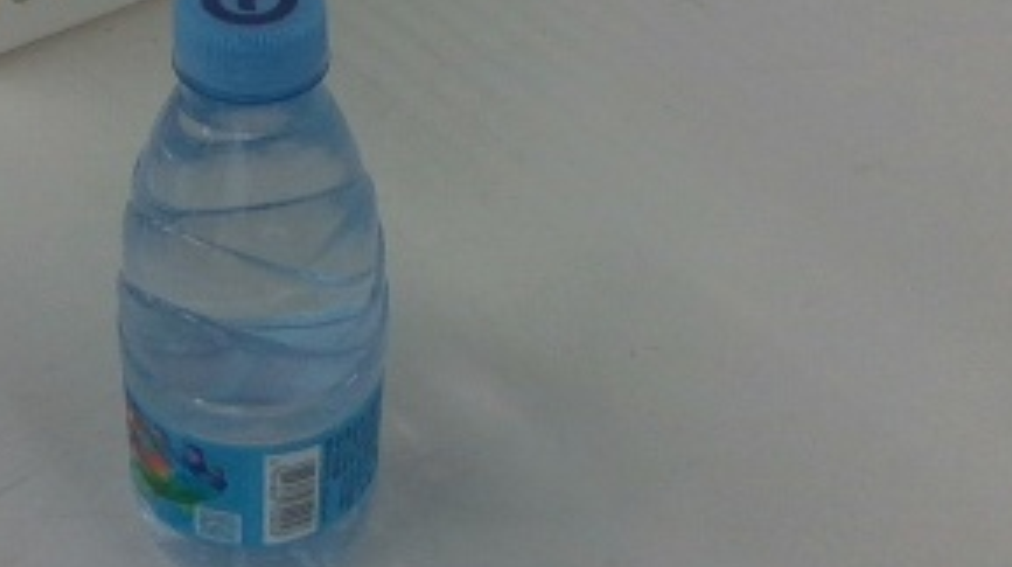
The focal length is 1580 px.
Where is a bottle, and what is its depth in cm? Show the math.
Pixel: (250, 222)
Opposite edges: (120, 274), (383, 274)
Span in pixels = 383 − 120 = 263 px
True span ≈ 5.8 cm
Distance = focal length × true span ÷ span in pixels = 1580 × 5.8 ÷ 263 = 34.8 cm
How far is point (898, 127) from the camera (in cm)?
58.9
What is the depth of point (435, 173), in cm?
55.4
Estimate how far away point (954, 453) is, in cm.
46.9
